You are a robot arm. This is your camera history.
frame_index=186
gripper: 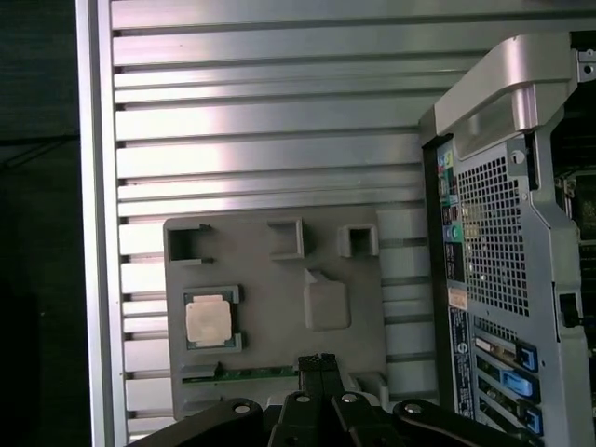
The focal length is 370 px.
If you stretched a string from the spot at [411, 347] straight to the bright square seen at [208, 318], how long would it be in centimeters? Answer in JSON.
{"estimate_cm": 20.9}
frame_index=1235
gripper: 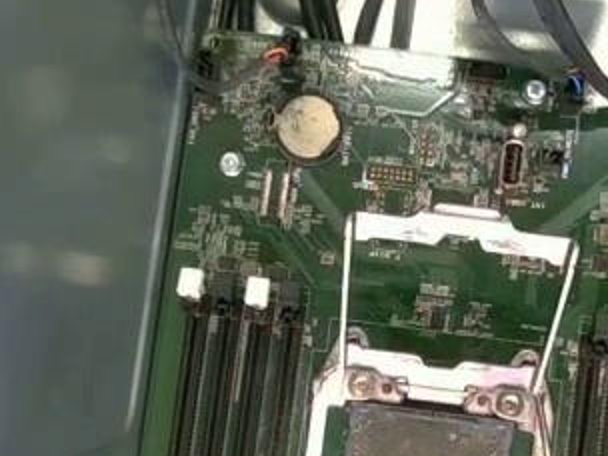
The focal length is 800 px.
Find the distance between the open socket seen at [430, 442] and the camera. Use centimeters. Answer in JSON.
{"estimate_cm": 24.1}
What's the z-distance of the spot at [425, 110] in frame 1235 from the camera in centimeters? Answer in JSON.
{"estimate_cm": 25.7}
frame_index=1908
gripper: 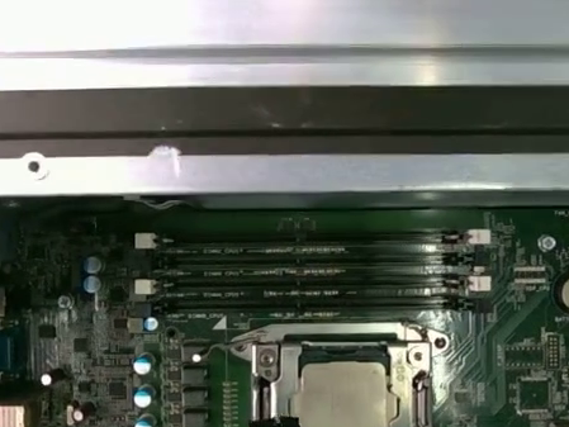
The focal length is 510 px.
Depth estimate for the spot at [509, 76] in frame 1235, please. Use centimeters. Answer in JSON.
{"estimate_cm": 25.4}
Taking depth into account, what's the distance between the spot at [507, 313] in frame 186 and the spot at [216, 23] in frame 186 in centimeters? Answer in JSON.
{"estimate_cm": 39.0}
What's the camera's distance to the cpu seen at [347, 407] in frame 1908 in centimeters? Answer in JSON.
{"estimate_cm": 22.5}
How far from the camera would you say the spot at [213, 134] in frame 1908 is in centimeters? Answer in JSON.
{"estimate_cm": 8.8}
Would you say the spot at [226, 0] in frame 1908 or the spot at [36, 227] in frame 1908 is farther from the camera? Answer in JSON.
{"estimate": "spot at [226, 0] in frame 1908"}
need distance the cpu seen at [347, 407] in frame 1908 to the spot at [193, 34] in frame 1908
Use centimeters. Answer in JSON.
{"estimate_cm": 20.0}
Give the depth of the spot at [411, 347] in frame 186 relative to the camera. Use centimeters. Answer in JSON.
{"estimate_cm": 38.2}
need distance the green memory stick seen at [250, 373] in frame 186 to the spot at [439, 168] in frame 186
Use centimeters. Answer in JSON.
{"estimate_cm": 27.5}
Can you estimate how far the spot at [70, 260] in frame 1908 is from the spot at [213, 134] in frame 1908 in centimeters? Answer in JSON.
{"estimate_cm": 17.0}
